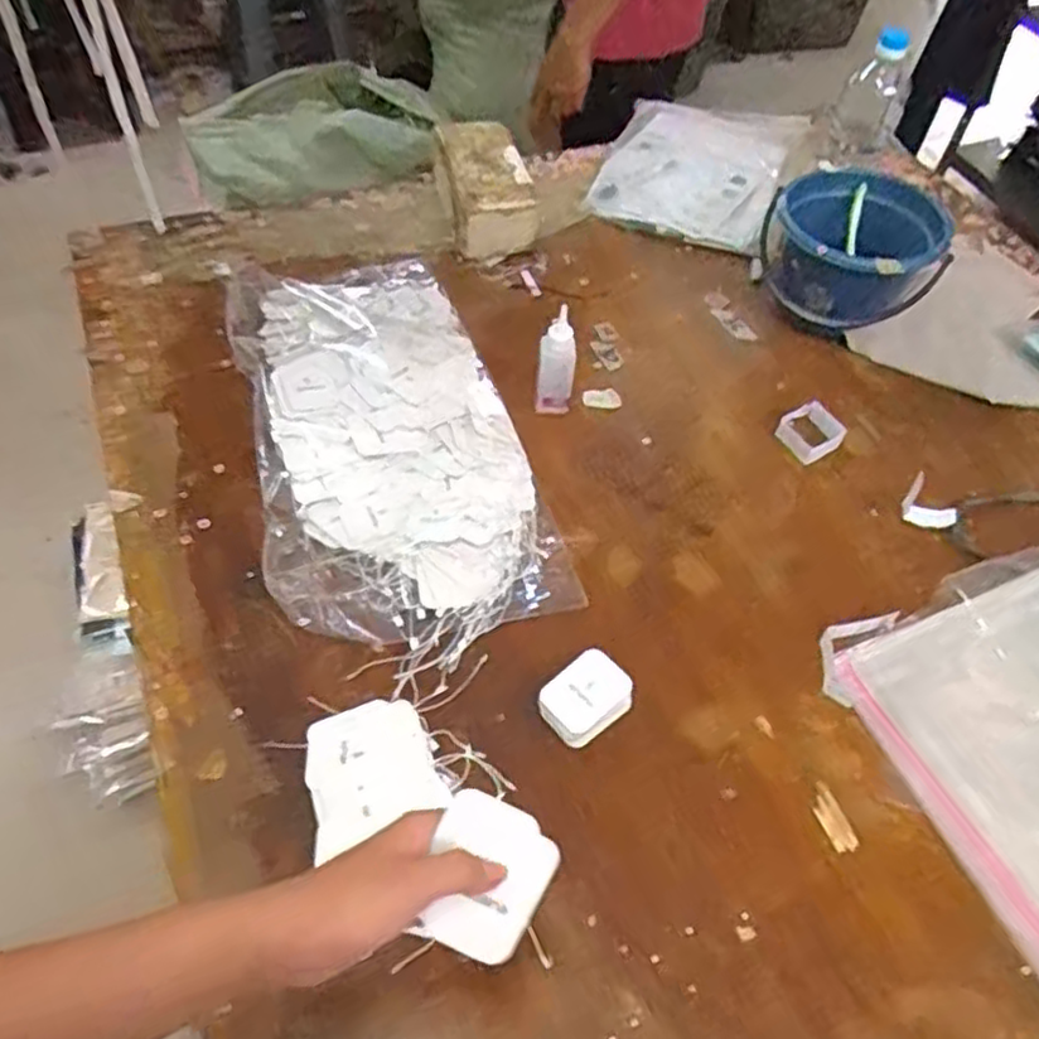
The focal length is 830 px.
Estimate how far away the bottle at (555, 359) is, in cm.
87.7
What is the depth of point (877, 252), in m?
0.940
